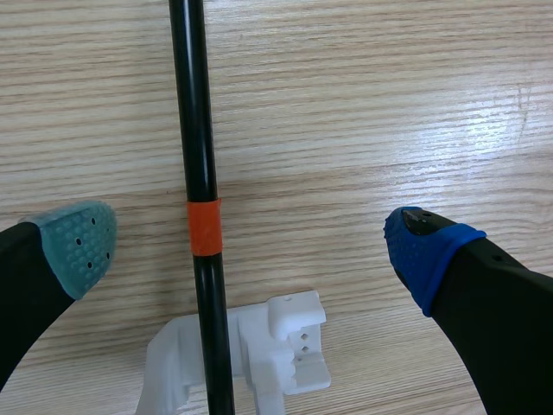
What's the camera depth reading for point <430, 250> (mm)? No need to be exact.
Around 94 millimetres.
please estimate depth for point <146, 26>
Measure in mm. No need to be exact.
135 millimetres, roughly.
i need the depth for point <98, 381>
Measure in mm. No need to be exact.
About 181 millimetres from the camera.
Depth to point <24, 116>, please. Measure in mm. No need to be exact.
That's 137 millimetres.
How much further away from here is point <138, 300> than point <46, 319> (mm)? No need to be exact.
by 85 millimetres
what is distance of point <262, 271> to the camera
Measure in mm. No need to be exact.
Maybe 178 millimetres.
